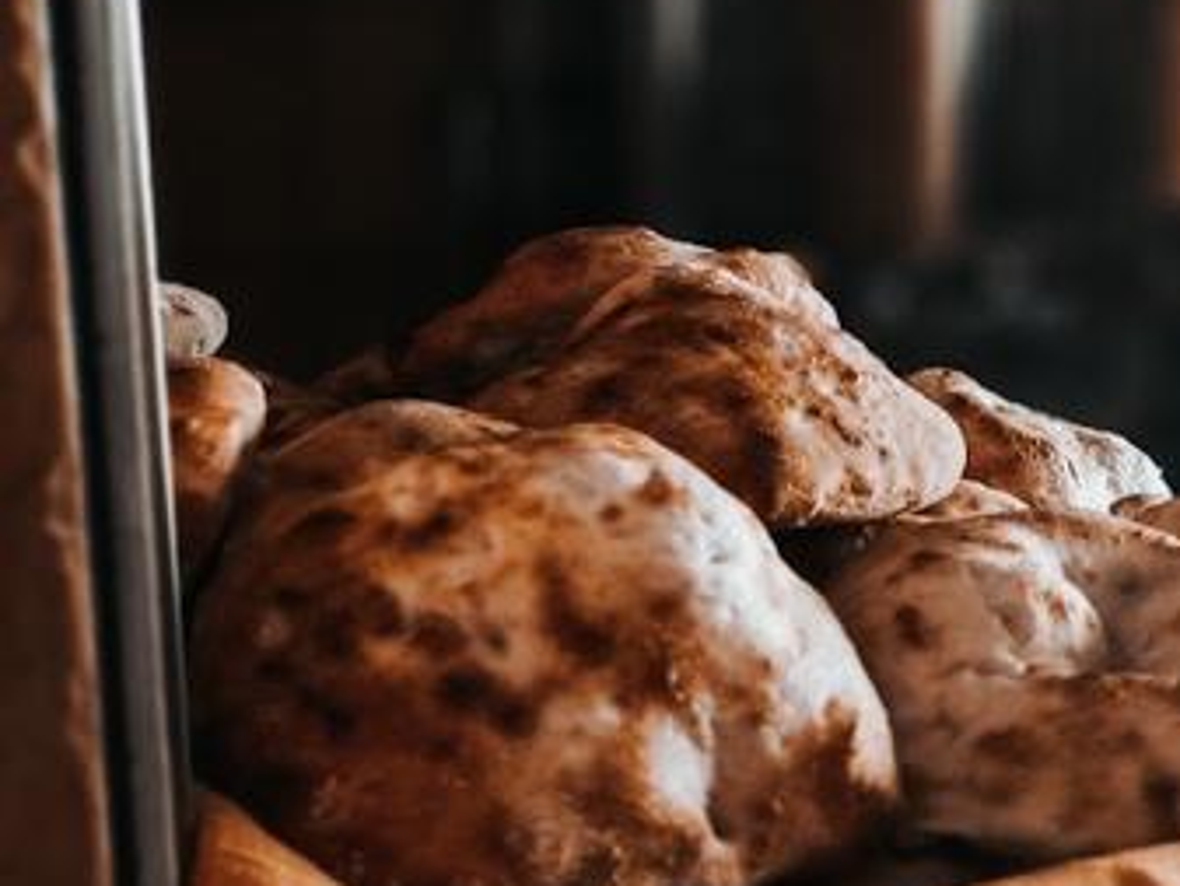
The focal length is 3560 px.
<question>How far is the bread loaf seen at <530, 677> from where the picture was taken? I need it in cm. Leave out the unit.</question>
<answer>89.7</answer>
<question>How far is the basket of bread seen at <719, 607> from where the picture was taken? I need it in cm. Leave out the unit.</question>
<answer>92.1</answer>
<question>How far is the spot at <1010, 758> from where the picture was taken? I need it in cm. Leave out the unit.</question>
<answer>96.8</answer>
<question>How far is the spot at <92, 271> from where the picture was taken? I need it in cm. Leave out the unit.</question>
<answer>80.7</answer>
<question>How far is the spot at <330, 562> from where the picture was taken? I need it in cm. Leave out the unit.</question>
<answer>90.7</answer>
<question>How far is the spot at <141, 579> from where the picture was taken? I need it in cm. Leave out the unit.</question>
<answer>82.0</answer>
